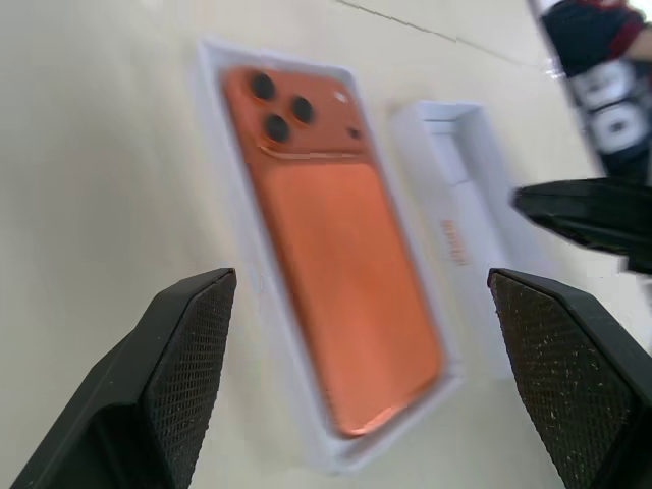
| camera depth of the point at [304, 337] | 15.3 cm |
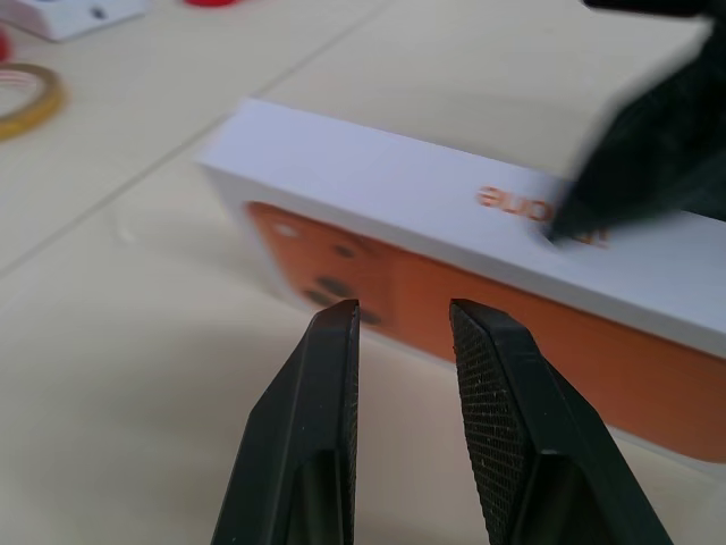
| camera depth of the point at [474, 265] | 11.9 cm |
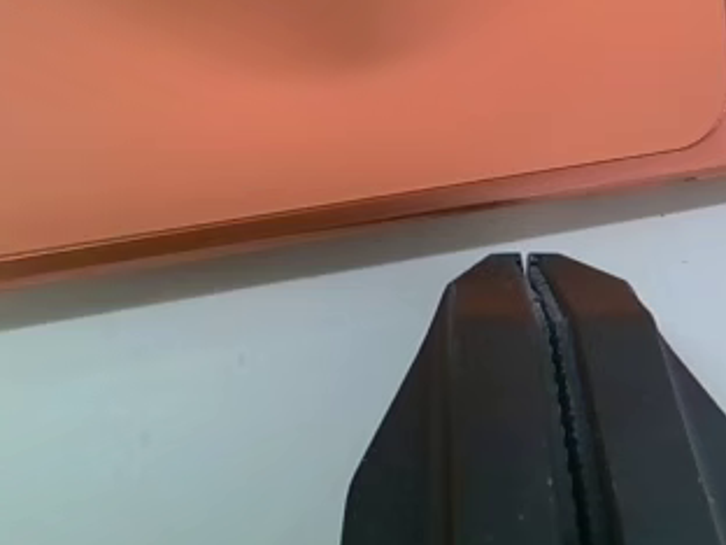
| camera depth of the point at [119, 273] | 10.3 cm |
